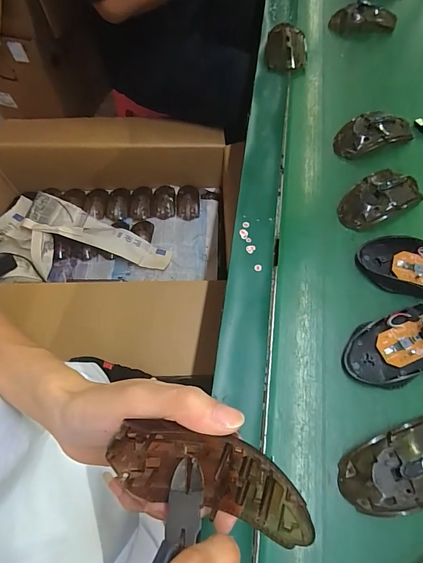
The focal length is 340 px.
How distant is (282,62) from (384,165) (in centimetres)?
24.4

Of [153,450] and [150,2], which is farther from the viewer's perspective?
[150,2]

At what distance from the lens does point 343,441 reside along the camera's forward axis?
307 millimetres

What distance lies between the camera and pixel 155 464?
0.676 ft

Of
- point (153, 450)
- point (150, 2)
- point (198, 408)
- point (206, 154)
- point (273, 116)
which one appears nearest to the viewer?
point (198, 408)

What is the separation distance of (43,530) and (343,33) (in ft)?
2.66

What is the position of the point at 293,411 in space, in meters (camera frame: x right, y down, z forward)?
(0.079, 0.123, 0.321)

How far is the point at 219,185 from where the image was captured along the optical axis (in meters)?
0.94

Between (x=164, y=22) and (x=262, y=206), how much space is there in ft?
2.87

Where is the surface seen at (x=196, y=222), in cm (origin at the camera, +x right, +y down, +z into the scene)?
(-3.4, -15.6, 90.1)

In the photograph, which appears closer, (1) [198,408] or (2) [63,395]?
(1) [198,408]

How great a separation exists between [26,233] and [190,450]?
0.80 metres

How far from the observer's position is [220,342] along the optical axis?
1.159 ft

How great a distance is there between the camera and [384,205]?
0.39 metres

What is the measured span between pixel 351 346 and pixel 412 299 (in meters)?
0.09

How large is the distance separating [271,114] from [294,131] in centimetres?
4.7

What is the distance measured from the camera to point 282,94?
514mm

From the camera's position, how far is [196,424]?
175 millimetres

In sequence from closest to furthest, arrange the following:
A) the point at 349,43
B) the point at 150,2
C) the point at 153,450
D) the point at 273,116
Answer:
the point at 153,450, the point at 273,116, the point at 349,43, the point at 150,2

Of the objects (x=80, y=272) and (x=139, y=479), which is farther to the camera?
(x=80, y=272)

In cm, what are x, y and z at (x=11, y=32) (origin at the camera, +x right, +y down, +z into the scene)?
(-66.9, -84.6, 119.1)

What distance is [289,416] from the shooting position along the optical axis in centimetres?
32.0

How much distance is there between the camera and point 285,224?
16.69 inches
